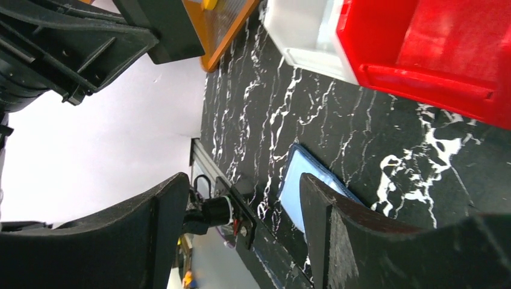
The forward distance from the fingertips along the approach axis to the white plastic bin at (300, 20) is 9.2 in.
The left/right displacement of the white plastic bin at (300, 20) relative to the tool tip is 2.6 in right.
